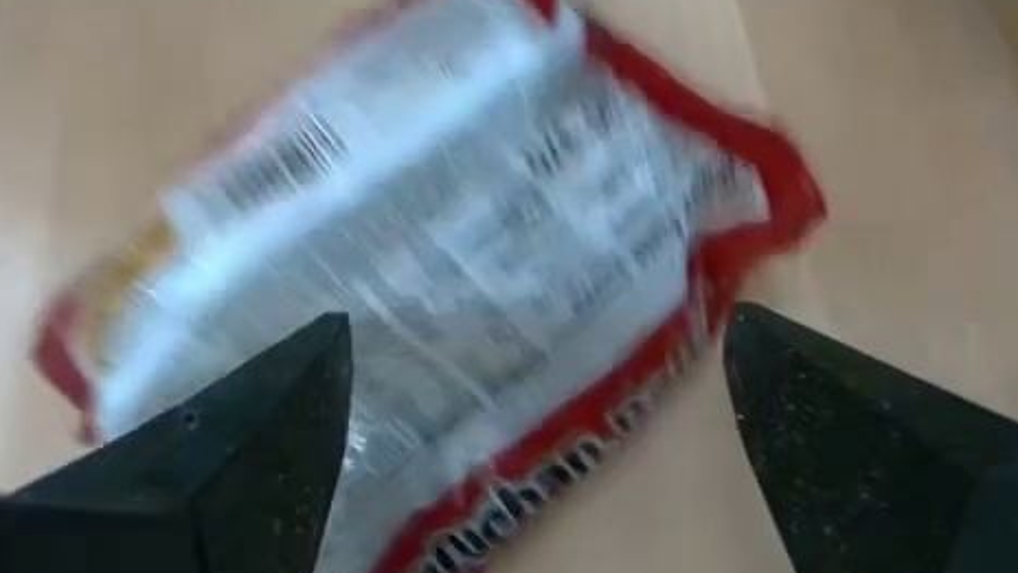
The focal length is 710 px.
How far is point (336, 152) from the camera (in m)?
0.141
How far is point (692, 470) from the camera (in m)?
0.132
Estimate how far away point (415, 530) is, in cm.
12.9
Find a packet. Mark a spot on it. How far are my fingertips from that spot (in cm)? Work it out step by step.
Where the fingertips would meet: at (538, 345), depth ~ 10.9 cm
Packet: at (488, 192), depth ~ 13.0 cm
Ahead = object depth - fingertip depth = 13.0 - 10.9 = 2.1 cm
Right of the fingertips ~ -0.7 cm
Down from the fingertips ~ -2.4 cm
Total distance = sqrt(ahead**2 + right**2 + down**2) = sqrt(2.1**2 + (-0.7)**2 + (-2.4)**2) = 3.3 cm
